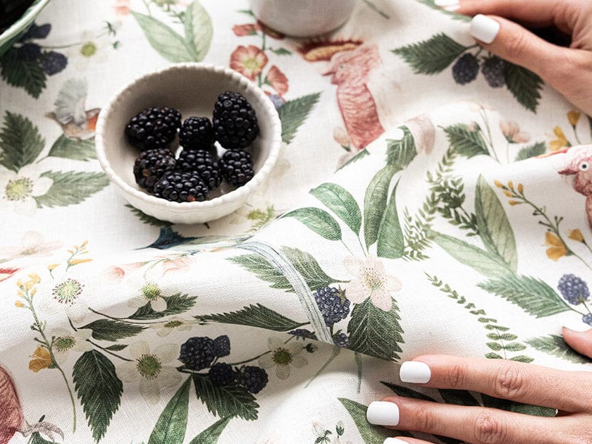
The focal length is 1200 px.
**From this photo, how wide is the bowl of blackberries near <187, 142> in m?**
0.095 m

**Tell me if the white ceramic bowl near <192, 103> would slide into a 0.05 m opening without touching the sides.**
No

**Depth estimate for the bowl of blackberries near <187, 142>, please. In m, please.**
0.618 m

